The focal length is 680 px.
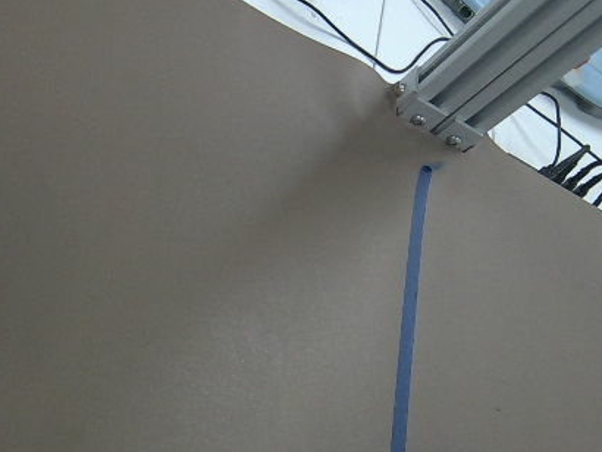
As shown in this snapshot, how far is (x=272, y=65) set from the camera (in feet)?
1.517

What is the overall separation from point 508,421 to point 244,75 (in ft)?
0.905

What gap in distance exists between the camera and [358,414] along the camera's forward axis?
376 millimetres

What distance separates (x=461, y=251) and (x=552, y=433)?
5.20 inches

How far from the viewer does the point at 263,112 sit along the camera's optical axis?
0.440 meters

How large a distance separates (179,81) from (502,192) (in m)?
0.262

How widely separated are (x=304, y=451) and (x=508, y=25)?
278 millimetres

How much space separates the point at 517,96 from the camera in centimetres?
47.2

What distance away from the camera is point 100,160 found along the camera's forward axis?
361 mm

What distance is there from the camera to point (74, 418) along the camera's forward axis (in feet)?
0.967

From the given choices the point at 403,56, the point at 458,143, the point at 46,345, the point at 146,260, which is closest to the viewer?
the point at 46,345

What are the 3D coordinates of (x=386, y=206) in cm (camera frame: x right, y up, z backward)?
(5.6, 1.3, -46.1)

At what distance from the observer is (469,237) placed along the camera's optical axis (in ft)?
1.611

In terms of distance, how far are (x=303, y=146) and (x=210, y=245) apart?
0.351 ft

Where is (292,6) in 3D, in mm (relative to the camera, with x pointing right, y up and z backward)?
(-9, 208, -667)

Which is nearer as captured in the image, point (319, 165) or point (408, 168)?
point (319, 165)

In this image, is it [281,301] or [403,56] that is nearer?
[281,301]

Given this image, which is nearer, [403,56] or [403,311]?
[403,311]

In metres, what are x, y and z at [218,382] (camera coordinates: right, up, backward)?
(-0.042, -0.079, -0.340)

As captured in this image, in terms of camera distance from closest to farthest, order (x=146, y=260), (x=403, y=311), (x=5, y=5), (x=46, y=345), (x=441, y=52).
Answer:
(x=46, y=345) → (x=146, y=260) → (x=5, y=5) → (x=403, y=311) → (x=441, y=52)

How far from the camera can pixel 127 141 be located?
376 millimetres

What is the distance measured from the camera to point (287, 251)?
15.77 inches

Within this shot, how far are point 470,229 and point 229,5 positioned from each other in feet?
0.745
